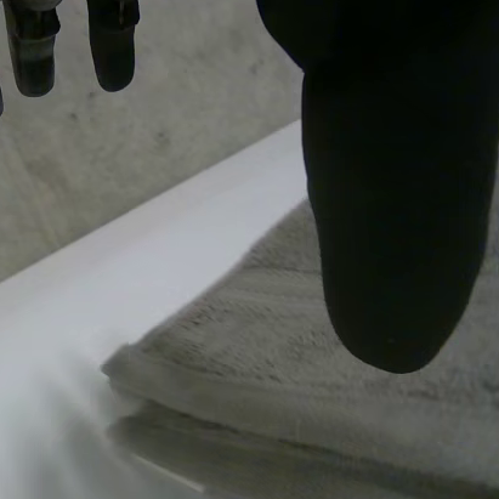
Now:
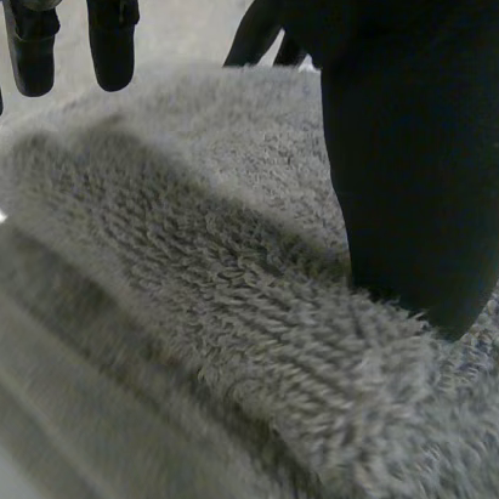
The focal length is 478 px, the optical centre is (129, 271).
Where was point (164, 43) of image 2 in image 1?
[194, 125]
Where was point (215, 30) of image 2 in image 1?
[236, 100]
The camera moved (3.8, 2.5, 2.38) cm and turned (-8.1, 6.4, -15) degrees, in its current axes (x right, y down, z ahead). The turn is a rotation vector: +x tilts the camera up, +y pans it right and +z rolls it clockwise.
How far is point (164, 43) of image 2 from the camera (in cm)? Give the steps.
In image 1: (194, 125)
Lens distortion: small
Without the rotation = (194, 125) rotated by (8.1, -6.4, 15) degrees = (189, 67)
Disparity in x = 189 - 164 = 25 px
Pixels from centre = 189 - 129 = 60 px
Depth = (focal length * move right - pixels from centre * move ahead) / disparity = (478 * 3.8 - 60 * 2.38) / 25 = (1816.4 - 142.8) / 25 = 1673.6 / 25 = 66.9 cm
